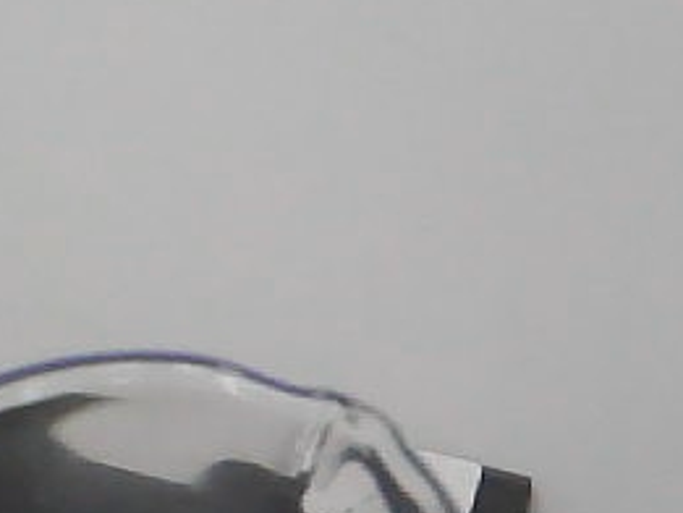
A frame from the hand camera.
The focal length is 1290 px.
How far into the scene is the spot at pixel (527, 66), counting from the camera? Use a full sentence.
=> Measured from the camera, the spot at pixel (527, 66) is 84.6 centimetres away.
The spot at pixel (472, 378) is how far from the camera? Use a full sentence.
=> From the viewpoint of this photo, the spot at pixel (472, 378) is 88.7 centimetres away.
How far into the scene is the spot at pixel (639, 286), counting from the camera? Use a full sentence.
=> Looking through the camera, the spot at pixel (639, 286) is about 85.1 centimetres away.
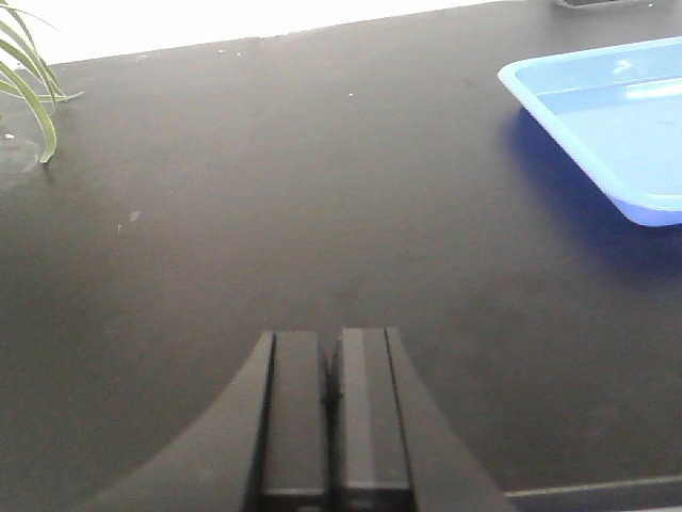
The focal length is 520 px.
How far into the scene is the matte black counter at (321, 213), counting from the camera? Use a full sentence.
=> Measured from the camera, the matte black counter at (321, 213) is 39.5 centimetres away.
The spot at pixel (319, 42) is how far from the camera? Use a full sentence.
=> From the viewpoint of this photo, the spot at pixel (319, 42) is 74.7 centimetres away.
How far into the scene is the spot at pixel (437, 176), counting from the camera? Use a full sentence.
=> Looking through the camera, the spot at pixel (437, 176) is about 41.3 centimetres away.
